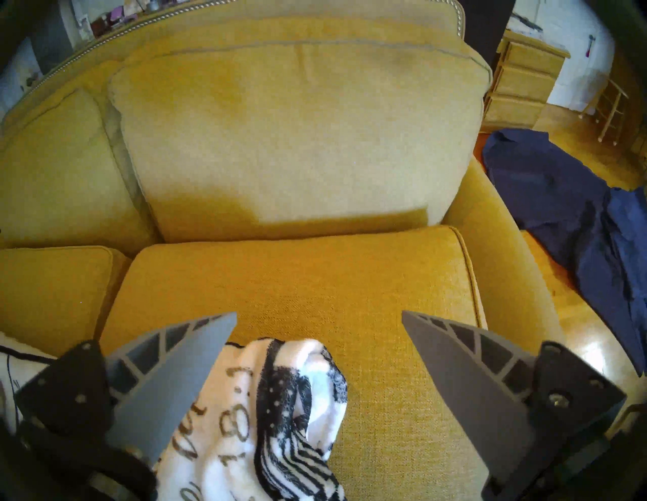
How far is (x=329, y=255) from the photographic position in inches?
14.44

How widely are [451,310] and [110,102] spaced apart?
64.8cm

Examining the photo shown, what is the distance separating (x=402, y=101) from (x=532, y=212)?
1368mm

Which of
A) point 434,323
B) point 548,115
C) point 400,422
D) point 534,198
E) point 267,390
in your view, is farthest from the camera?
point 548,115

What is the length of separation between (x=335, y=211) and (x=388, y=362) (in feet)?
0.810

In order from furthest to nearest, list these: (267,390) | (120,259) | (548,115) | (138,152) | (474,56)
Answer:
1. (548,115)
2. (120,259)
3. (138,152)
4. (474,56)
5. (267,390)

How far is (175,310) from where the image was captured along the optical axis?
0.337m

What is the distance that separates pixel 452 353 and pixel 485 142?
1.934m

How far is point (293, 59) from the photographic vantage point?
0.317m

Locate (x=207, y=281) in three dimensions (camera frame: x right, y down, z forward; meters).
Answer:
(-0.168, 0.051, 0.360)

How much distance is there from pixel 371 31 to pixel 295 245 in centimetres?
34.7

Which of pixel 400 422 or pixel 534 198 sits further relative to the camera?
pixel 534 198

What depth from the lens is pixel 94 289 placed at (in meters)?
0.366

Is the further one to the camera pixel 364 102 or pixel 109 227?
pixel 109 227

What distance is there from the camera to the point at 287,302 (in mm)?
326

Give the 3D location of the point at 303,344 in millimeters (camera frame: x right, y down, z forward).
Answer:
(-14, 87, 217)

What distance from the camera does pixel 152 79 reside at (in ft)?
1.045

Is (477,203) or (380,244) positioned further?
(477,203)

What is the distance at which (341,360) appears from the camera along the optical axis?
27.8cm

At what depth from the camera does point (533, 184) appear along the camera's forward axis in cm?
129.2

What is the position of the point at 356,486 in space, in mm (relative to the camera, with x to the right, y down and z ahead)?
(38, 241, 207)

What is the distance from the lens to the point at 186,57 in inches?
12.41

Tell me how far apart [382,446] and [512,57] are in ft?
6.177
